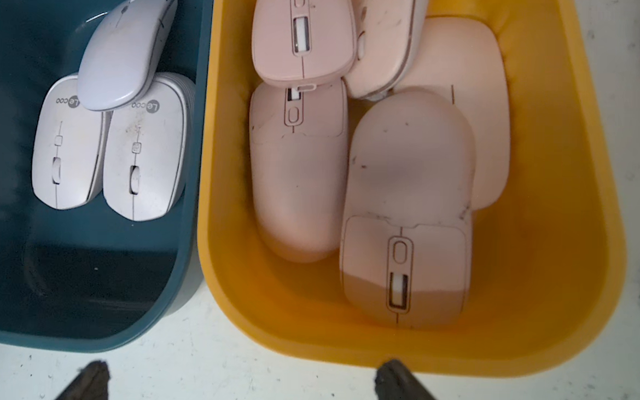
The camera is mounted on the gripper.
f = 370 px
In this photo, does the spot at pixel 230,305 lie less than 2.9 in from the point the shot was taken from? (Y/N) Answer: N
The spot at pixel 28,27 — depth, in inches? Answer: 9.0 in
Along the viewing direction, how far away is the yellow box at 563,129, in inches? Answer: 7.1 in
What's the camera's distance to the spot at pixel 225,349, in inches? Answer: 8.7 in
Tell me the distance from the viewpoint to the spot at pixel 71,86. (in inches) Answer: 8.8 in
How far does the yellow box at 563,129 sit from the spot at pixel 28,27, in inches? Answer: 13.1 in
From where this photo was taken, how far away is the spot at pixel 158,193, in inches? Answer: 8.6 in
